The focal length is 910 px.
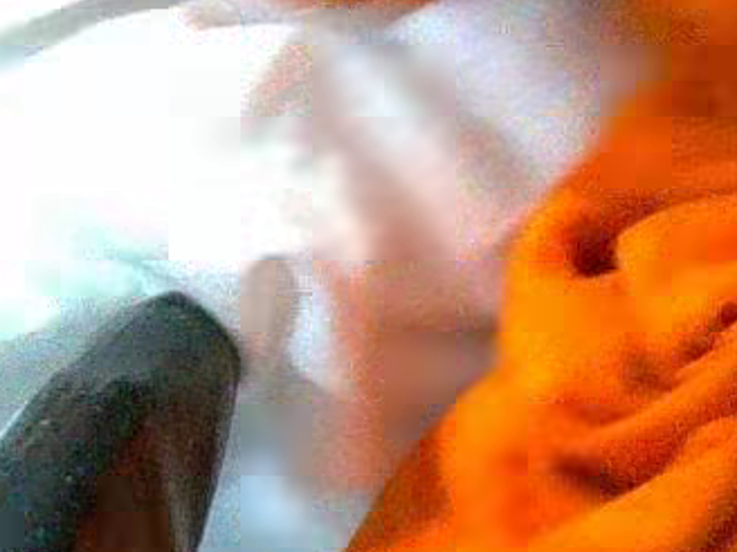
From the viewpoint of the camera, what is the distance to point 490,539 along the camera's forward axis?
8.1cm

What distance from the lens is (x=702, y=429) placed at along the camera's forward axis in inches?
3.01

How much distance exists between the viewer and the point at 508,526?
0.081 m

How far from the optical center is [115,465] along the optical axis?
6.9cm

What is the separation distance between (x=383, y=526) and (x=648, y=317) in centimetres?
3.5

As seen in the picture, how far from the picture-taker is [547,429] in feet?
0.289

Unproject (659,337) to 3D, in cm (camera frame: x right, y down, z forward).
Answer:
(2.9, 0.6, 8.9)

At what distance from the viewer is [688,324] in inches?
3.47

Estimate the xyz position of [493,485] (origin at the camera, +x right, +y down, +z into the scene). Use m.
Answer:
(0.012, 0.021, 0.087)

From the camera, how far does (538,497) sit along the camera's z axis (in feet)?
0.273

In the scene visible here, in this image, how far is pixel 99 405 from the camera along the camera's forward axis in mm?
73

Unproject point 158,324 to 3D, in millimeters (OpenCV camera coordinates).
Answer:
(-21, 5, 94)

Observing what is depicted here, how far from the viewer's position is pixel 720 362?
0.079 m
